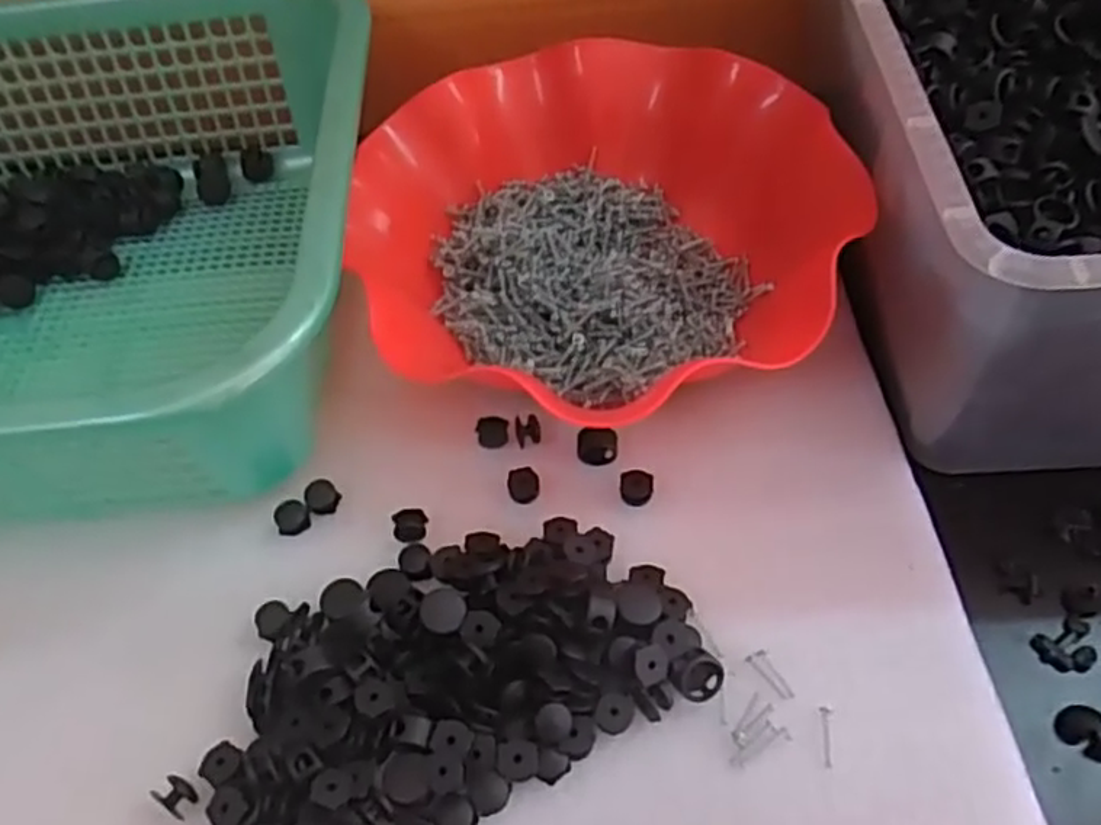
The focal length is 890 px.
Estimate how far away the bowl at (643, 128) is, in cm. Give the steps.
Opposite edges: (345, 230), (870, 230)
Real size ≈ 24.2 cm
Size in pixels = 870 − 345 = 525 px
Depth = focal length × real size / size in pixels = 890 × 24.2 / 525 = 41.0 cm
